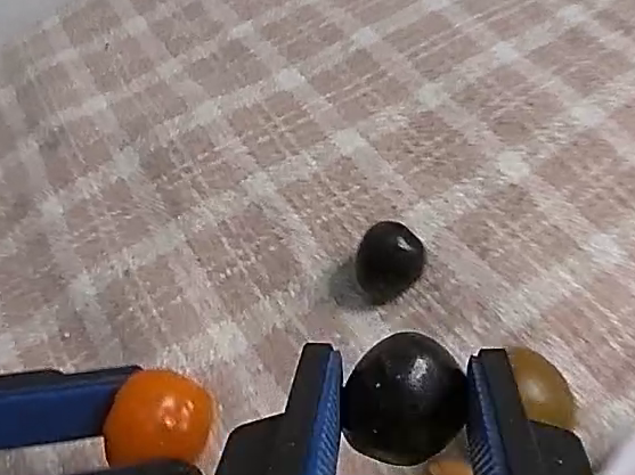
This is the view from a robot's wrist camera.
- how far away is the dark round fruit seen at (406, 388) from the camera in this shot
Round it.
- Approximately 12 centimetres.
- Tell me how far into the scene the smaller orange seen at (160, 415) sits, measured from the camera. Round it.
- Approximately 14 centimetres.
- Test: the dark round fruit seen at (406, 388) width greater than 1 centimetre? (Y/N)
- Y.
